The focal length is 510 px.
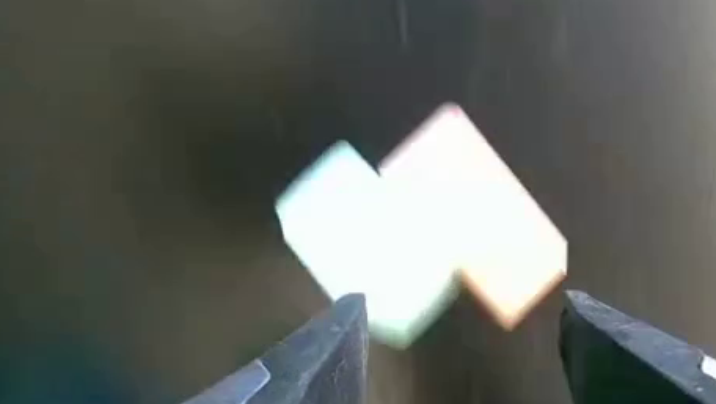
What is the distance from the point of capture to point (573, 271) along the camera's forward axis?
7.11 inches

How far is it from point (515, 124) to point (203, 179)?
0.10 m

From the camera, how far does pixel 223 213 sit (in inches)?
6.21

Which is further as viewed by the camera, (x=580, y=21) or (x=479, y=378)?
(x=479, y=378)

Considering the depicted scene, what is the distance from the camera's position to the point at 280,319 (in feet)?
0.55

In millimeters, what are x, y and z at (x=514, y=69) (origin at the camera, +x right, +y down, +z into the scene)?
(51, -42, 162)

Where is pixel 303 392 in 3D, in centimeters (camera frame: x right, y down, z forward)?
(-0.7, 2.4, 6.6)

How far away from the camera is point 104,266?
0.510 ft

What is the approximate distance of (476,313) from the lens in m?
0.18

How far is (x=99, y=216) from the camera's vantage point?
6.00 inches

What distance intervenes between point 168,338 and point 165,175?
51 millimetres

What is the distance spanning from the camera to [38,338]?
157 millimetres

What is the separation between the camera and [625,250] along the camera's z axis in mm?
183

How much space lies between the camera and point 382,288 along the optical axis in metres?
0.15

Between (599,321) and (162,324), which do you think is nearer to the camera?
(599,321)

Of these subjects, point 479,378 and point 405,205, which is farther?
point 479,378

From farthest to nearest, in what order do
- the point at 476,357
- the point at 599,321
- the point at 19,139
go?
the point at 476,357 > the point at 19,139 > the point at 599,321

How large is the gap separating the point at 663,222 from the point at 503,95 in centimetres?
8.4

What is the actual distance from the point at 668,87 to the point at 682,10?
1.02 inches

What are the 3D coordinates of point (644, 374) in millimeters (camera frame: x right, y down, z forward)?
(41, 25, 67)

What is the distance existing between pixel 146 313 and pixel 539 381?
0.14 meters

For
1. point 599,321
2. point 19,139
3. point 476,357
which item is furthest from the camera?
point 476,357
